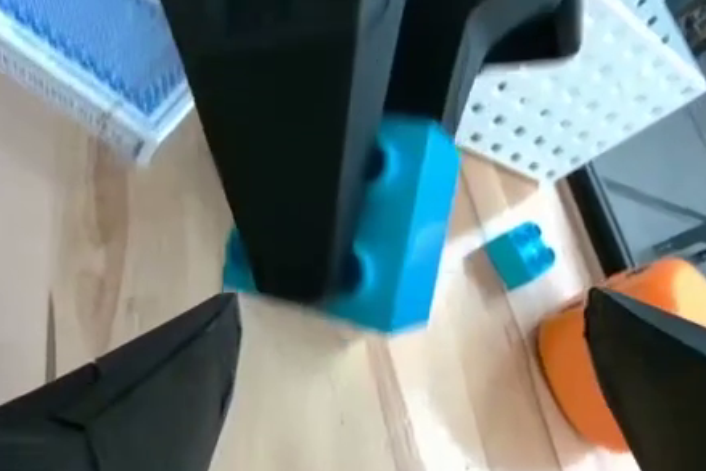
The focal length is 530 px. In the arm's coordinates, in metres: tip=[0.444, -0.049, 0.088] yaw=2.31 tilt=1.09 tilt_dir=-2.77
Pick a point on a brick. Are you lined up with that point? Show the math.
Brick: pixel (402, 227)
Going straight down, the gripper lands at: (236, 428)
Error right in the image ≈ -0.025 m, ignoring height (the point only appears right of the landing spot because of the viewpoint)
Error up in the image ≈ -0.003 m
Image right, in the arm's axes = (cos(yaw), sin(yaw)) = (cos(2.31), sin(2.31)) = (-0.674, 0.739)
Image up, in the arm's axes = (-sin(yaw), cos(yaw)) = (-0.739, -0.674)
Move = error right * image right + error up * image up = -0.025 * (-0.674, 0.739) + (-0.003) * (-0.739, -0.674) = (0.019, -0.016) m
Target = tip + move = (0.444, -0.049) + (0.019, -0.016) = (0.463, -0.065) m
Length of the move = sqrt(0.019^2 + (-0.016)^2) = 0.025 m
Lined up (within 0.02 m)? 0.025 >= 0.02, so no
